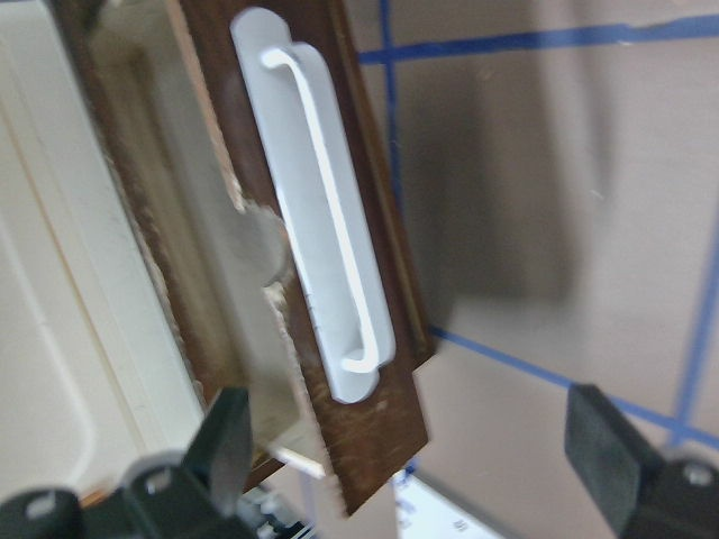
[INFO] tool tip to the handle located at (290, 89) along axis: 114 mm.
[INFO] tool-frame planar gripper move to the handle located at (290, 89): Left: 51 mm / up: 102 mm.
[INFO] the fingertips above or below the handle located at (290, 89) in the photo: Below.
